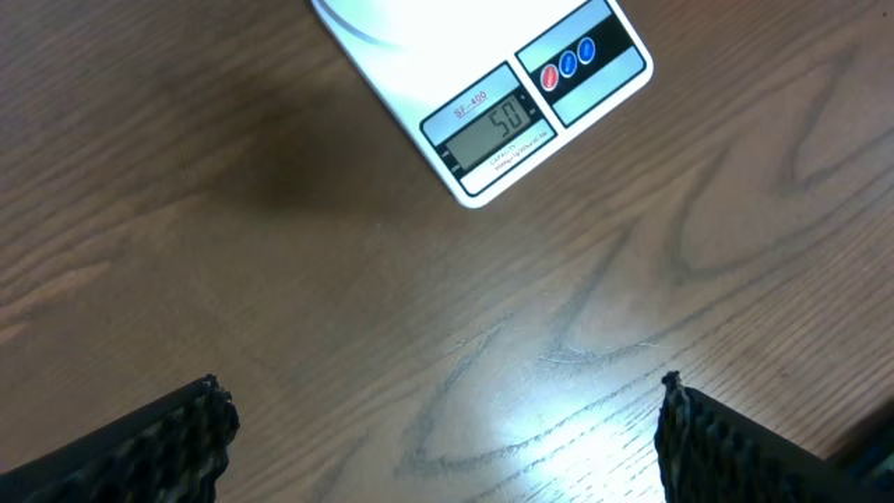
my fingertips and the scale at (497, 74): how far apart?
22.8 centimeters.

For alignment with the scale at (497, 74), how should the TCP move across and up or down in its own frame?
2.9 centimeters right and 4.8 centimeters up.

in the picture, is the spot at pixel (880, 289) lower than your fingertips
No.

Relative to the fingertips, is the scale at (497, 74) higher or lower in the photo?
Higher.

